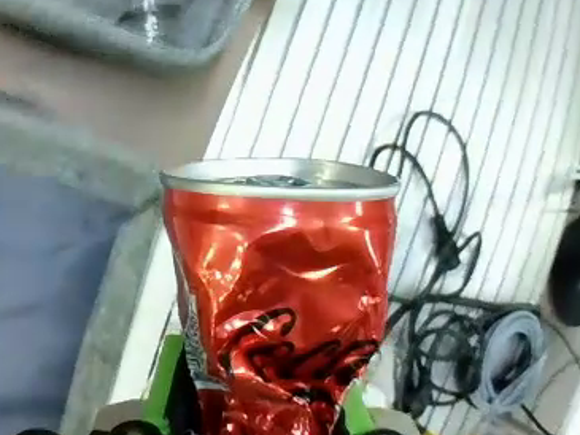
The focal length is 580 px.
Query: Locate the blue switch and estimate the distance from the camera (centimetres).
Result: not in frame
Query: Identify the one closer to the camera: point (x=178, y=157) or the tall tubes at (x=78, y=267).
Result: can't see any tall tubes
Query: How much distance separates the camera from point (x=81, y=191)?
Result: about 37.1 centimetres
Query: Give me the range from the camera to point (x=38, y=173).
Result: about 35.9 centimetres
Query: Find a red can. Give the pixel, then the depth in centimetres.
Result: (x=280, y=299), 10.9 centimetres
